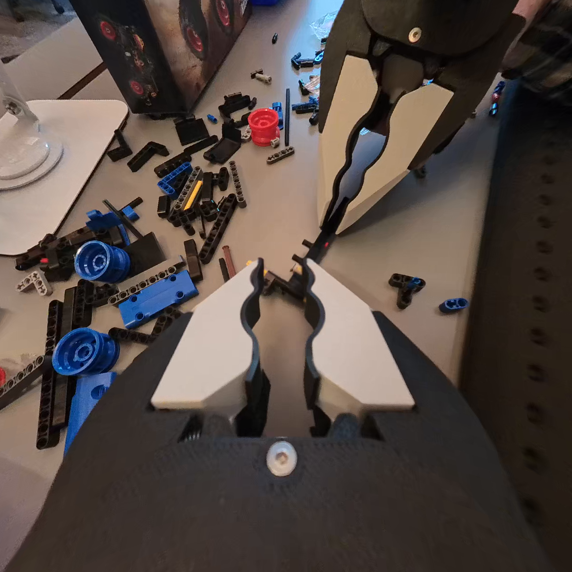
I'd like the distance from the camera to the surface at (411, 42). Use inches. Approximately 5.1 in
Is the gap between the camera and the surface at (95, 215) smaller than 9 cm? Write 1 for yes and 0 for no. 0
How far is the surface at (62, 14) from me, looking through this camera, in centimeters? Approximately 226.7 cm
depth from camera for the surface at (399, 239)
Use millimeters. Approximately 200 mm
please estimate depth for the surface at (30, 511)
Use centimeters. Approximately 14.1 cm
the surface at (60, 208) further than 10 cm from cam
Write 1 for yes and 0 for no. 1
